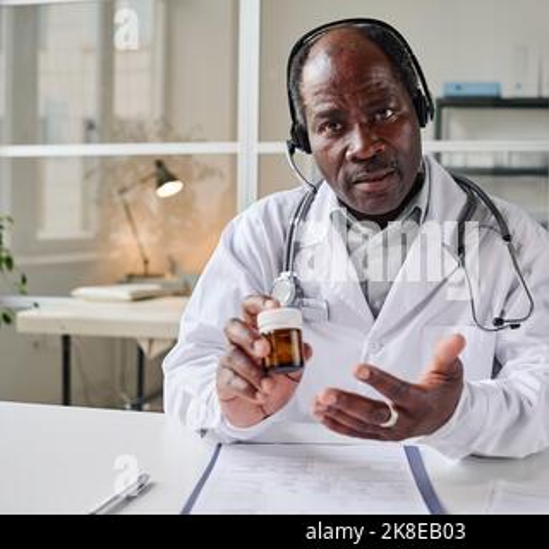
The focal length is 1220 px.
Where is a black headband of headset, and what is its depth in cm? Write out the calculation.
Position in the image: (355, 21)
Edge pixels: (287, 86), (419, 66)
Size in pixels = √((419 − 287)² + (86 − 66)²) = 134 px
Real size ≈ 17.4 cm
Distance from the camera = focal length × real size / size in pixels = 1220 × 17.4 / 134 = 158.4 cm
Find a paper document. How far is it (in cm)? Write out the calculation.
Position in the image: (313, 481)
Edge pixels: (199, 482), (428, 481)
Size in pixels = √((428 − 199)² + (482 − 481)²) = 229 px
Real size ≈ 23.1 cm
Distance from the camera = focal length × real size / size in pixels = 1220 × 23.1 / 229 = 123.1 cm
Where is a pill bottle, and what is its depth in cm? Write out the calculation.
Position in the image: (282, 338)
Edge pixels: (278, 309), (285, 373)
Size in pixels = √((285 − 278)² + (373 − 309)²) = 64 px
Real size ≈ 6.4 cm
Distance from the camera = focal length × real size / size in pixels = 1220 × 6.4 / 64 = 122.0 cm
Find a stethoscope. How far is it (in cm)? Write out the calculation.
Position in the image: (319, 306)
Edge pixels: (285, 244), (515, 258)
Size in pixels = √((515 − 285)² + (258 − 244)²) = 230 px
Real size ≈ 29.2 cm
Distance from the camera = focal length × real size / size in pixels = 1220 × 29.2 / 230 = 154.9 cm
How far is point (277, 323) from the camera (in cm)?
122.6
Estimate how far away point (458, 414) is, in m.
1.265
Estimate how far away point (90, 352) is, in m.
1.846
